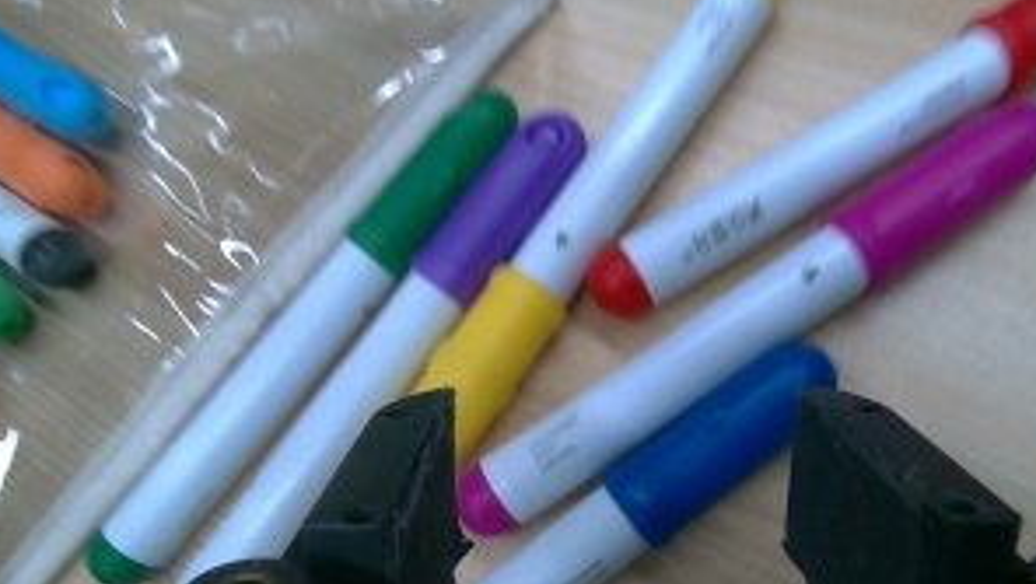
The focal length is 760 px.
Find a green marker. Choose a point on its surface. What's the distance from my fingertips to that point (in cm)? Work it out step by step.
Where the fingertips would meet: pixel (622, 435), depth ≈ 11.2 cm
Green marker: pixel (302, 330), depth ≈ 16.3 cm
Forward = object depth − fingertip depth = 16.3 − 11.2 = 5.1 cm
Right of the fingertips ≈ -6.4 cm
Down from the fingertips ≈ -2.0 cm
Distance = √(forward² + right² + down²) = √(5.1² + (-6.4)² + (-2.0)²) = 8.4 cm
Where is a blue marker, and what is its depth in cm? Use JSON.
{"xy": [635, 505], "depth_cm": 13.7}
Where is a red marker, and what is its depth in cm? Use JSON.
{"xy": [887, 138], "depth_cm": 14.8}
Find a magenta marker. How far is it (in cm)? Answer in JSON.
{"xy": [775, 302], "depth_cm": 14.2}
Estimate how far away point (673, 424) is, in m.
0.14
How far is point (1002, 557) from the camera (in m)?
0.07
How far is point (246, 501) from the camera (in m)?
0.16
